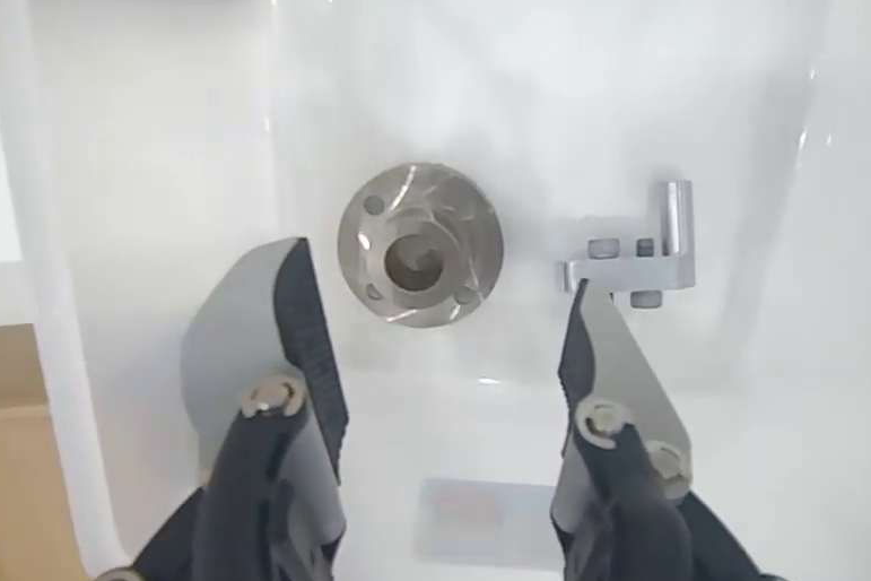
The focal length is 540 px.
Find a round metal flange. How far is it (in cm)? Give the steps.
Pixel: (419, 239)
Edge pixels: (338, 245), (502, 245)
Size in pixels = 502 - 338 = 164 px
Actual size: about 5.3 cm
Depth = focal length * actual size / size in pixels = 540 * 5.3 / 164 = 17.5 cm
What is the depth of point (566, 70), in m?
0.17
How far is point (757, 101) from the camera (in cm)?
16.5
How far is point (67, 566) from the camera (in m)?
0.25
